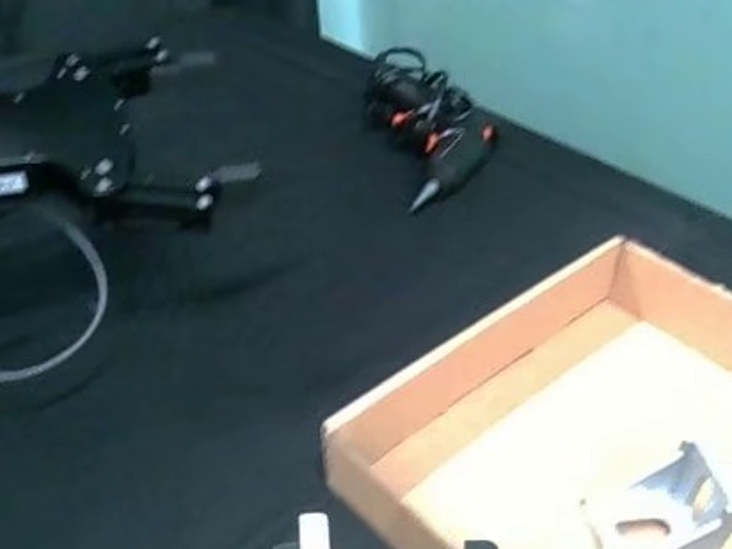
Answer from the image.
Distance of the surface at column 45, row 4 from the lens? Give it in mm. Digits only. 760
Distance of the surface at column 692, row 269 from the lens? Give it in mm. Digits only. 425
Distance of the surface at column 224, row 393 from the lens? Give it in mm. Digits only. 340
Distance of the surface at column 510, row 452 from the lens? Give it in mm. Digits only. 313
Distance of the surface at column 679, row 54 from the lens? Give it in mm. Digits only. 742
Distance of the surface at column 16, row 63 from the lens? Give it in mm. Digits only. 681
